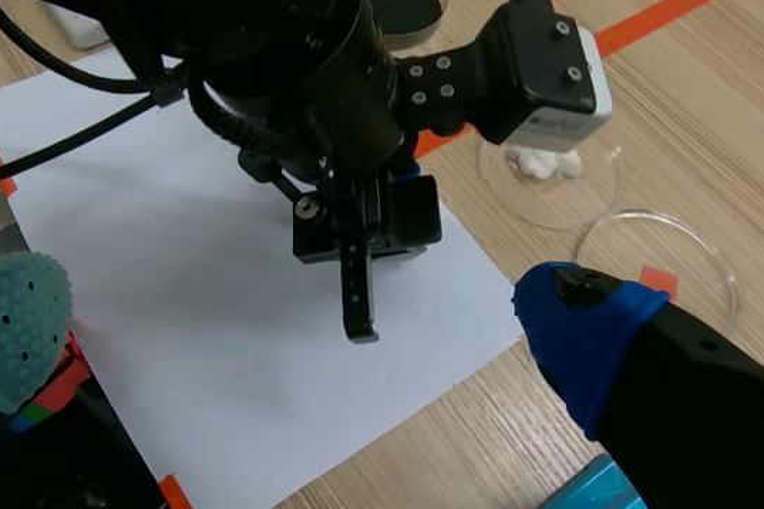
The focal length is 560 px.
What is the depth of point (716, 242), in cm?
33.4
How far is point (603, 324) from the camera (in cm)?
8.8
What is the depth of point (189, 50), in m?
0.144
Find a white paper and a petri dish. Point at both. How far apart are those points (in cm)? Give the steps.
White paper: pixel (235, 383), depth ≈ 27.3 cm
Petri dish: pixel (630, 240), depth ≈ 32.9 cm
Difference in the image plane ≈ 23.5 cm
Depth difference = 32.9 - 27.3 = 5.6 cm
Distance = √(difference in the image plane² + depth difference²) = √(23.5² + 5.6²) = 24.2 cm
